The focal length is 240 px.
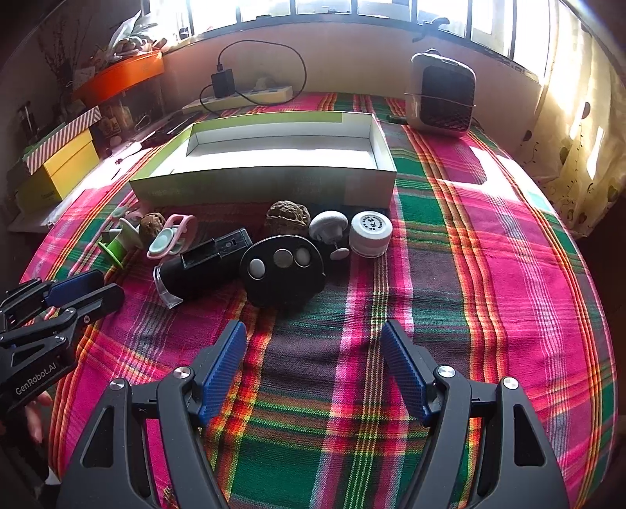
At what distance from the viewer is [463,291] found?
134mm

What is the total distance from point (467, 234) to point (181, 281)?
0.21 m

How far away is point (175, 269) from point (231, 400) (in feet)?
0.26

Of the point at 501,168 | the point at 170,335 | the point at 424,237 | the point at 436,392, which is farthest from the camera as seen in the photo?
the point at 501,168

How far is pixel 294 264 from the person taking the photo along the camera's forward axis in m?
0.13

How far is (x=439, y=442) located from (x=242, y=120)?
34.2 centimetres

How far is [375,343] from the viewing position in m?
0.12

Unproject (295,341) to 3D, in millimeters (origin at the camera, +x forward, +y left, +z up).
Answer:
(120, 8, -41)

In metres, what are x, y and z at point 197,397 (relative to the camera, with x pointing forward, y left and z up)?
(0.064, 0.037, -0.044)

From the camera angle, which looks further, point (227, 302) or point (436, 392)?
point (227, 302)

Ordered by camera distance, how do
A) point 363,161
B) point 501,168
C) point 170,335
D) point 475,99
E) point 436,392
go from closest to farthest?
point 436,392 < point 170,335 < point 363,161 < point 501,168 < point 475,99

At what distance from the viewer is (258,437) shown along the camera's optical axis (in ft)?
0.29

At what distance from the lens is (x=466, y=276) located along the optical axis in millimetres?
141

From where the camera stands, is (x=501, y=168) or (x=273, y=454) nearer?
(x=273, y=454)

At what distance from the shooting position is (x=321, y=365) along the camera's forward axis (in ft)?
0.36

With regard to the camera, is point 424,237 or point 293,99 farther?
point 293,99

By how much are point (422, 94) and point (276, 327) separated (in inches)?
13.77

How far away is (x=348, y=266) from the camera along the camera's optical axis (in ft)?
0.49

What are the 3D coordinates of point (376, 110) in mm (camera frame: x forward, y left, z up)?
(380, -124, 290)

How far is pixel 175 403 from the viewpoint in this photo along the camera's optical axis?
5.5cm

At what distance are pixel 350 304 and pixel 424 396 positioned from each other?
7.4 centimetres

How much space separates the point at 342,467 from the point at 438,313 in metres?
0.10

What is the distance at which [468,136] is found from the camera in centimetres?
32.6
